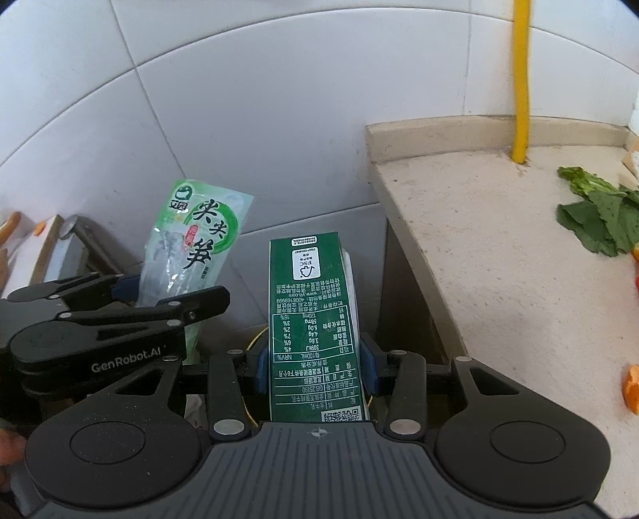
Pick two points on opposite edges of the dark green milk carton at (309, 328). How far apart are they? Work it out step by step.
Real size ≈ 3.6 cm
Opposite edges: (269, 330), (357, 326)
Size in pixels = √((357 - 269)² + (330 - 326)²) = 88 px
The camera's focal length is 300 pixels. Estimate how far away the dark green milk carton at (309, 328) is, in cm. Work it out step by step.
Depth = focal length × real size / size in pixels = 300 × 3.6 / 88 = 12.3 cm
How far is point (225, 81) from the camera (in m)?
0.22
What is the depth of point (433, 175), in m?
0.28
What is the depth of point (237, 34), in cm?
18.5
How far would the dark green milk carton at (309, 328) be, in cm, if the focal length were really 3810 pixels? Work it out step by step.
Depth = focal length × real size / size in pixels = 3810 × 3.6 / 88 = 155.9 cm
